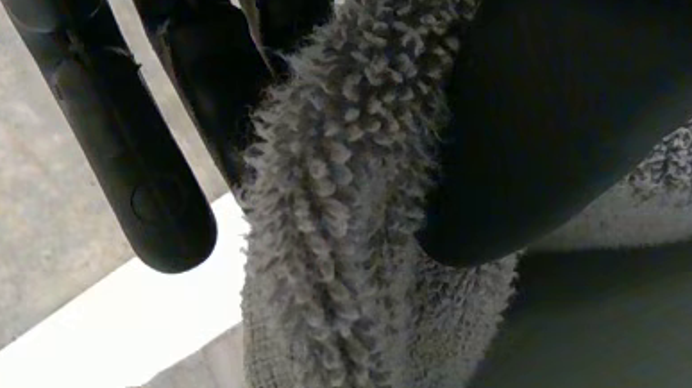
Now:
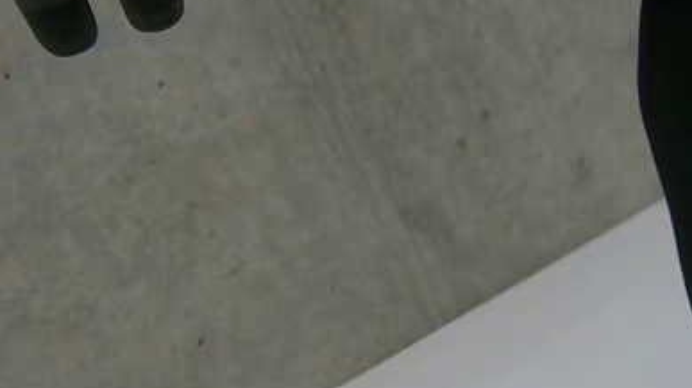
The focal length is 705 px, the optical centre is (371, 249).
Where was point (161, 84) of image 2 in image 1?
out of view
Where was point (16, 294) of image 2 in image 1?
out of view
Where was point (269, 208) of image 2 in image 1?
[15, 115]
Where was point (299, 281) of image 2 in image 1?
[57, 182]
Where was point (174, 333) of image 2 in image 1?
out of view
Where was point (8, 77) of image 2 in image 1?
out of view
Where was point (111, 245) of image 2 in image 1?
out of view
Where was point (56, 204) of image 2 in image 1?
out of view
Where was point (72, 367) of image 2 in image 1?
out of view
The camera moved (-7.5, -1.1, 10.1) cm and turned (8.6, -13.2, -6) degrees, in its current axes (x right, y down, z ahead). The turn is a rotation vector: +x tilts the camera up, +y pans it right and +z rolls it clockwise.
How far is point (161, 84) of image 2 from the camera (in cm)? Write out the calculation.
Same point in image 1: out of view, so can't triangulate
Depth by eye ≈ 61.3 cm
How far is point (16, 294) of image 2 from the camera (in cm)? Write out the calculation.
Same point in image 1: out of view, so can't triangulate
Depth by eye ≈ 58.6 cm
